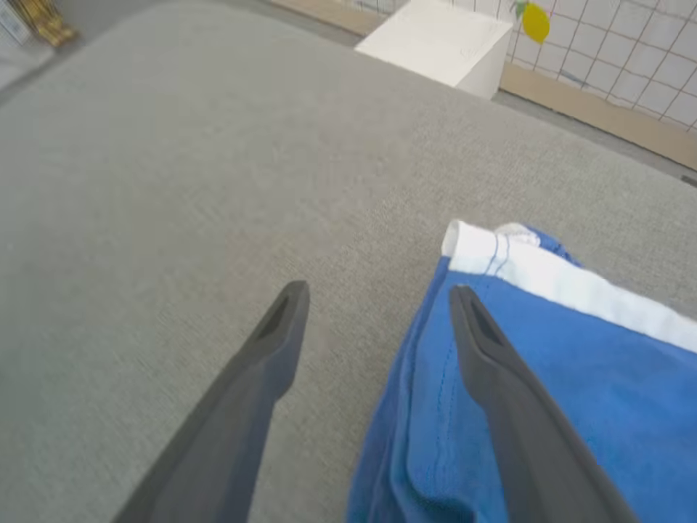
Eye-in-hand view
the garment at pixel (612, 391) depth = 14.5 cm
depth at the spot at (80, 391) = 20.4 cm
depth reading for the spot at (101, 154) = 28.9 cm
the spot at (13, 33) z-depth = 102.7 cm
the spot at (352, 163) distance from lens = 25.1 cm
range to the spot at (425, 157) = 24.8 cm
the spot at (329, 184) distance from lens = 24.4 cm
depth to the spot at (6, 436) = 20.3 cm
